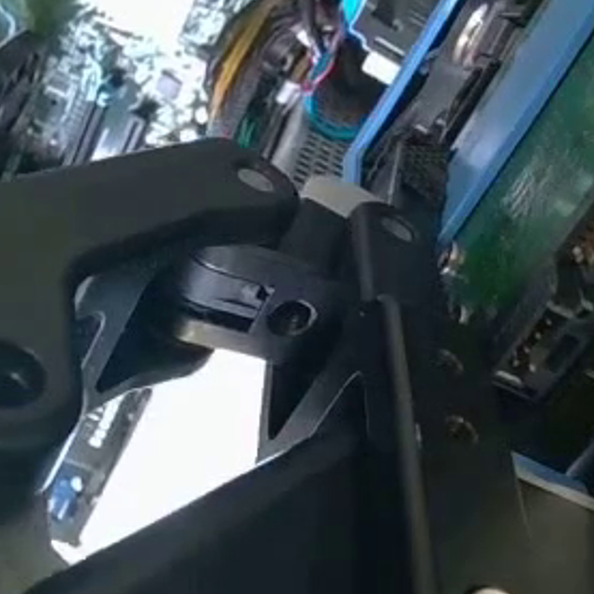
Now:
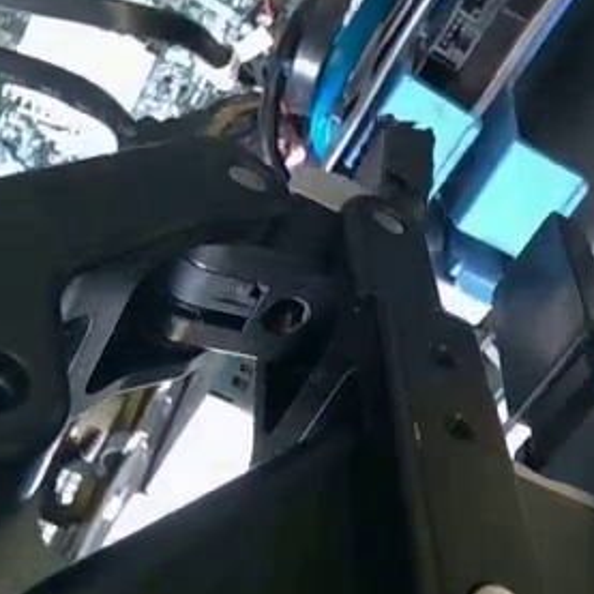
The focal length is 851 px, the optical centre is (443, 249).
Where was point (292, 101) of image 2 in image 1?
out of view
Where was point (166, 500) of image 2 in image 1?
hidden
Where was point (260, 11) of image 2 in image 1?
out of view
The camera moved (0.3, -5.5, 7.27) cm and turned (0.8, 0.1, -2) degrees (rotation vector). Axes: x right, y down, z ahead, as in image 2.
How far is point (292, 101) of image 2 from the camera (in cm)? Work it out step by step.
In image 1: out of view, so can't triangulate
Depth by eye ≈ 23.0 cm
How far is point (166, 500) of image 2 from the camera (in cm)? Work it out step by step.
In image 1: hidden, so can't triangulate
Depth by eye ≈ 23.7 cm
